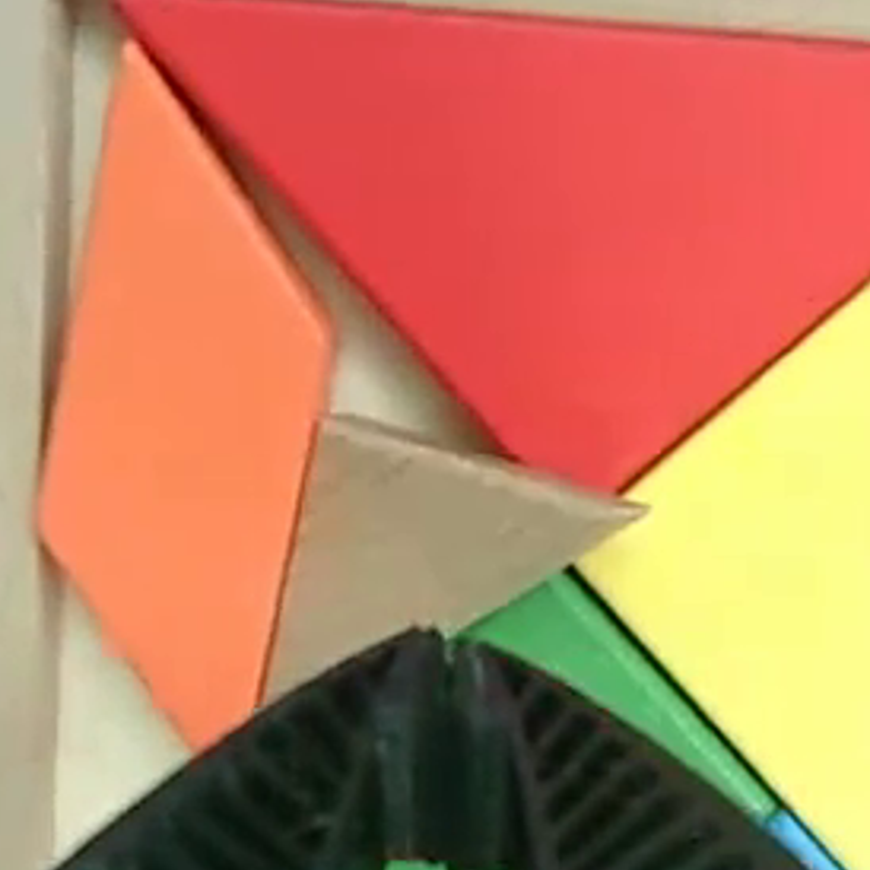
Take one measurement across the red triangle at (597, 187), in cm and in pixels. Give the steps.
True size ~ 4.4 cm
Edge pixels: (576, 478), (610, 26)
Size in the image = sqrt((610 - 576)**2 + (478 - 26)**2) = 453 px
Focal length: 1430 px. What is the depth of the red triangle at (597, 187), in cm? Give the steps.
Depth = focal length * true size / size in the image = 1430 * 4.4 / 453 = 13.9 cm
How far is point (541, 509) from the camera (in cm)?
14.0
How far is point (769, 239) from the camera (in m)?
0.139
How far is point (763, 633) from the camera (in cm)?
14.3
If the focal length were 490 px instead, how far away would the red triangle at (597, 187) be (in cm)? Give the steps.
Depth = focal length * true size / size in the image = 490 * 4.4 / 453 = 4.8 cm
